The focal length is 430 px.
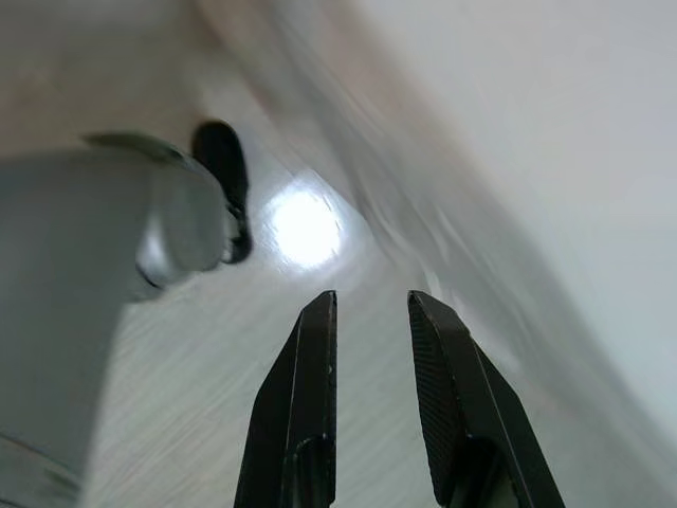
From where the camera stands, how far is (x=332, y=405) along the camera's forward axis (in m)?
0.074

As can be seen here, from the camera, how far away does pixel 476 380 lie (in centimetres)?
7.6

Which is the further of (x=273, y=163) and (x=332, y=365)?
(x=273, y=163)

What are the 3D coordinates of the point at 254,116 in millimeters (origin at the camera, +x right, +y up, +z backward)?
(-118, 185, -597)

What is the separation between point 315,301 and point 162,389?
0.661 metres

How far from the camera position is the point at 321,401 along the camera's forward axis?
0.072m

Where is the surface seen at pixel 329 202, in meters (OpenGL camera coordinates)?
(-0.014, 0.069, -0.628)

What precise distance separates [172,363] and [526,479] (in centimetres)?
68.2

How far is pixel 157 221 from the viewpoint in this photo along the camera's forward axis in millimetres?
246

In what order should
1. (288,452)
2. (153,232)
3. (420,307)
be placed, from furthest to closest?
1. (153,232)
2. (420,307)
3. (288,452)

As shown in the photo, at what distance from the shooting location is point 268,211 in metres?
0.629

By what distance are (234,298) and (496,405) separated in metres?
0.609

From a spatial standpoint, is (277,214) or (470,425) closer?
(470,425)

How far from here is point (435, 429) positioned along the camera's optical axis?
8.1 centimetres

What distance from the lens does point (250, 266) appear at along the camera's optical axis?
0.643 meters

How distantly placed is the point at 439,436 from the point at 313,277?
574 mm

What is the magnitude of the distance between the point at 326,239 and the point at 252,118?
0.202m

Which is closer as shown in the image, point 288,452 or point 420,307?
point 288,452

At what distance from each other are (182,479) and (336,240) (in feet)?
1.517

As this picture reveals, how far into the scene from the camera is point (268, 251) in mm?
641

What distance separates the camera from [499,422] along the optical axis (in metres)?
0.069

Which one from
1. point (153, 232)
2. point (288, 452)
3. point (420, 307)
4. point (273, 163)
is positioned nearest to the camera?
point (288, 452)

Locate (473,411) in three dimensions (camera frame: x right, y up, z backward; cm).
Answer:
(2.2, -2.6, -7.0)
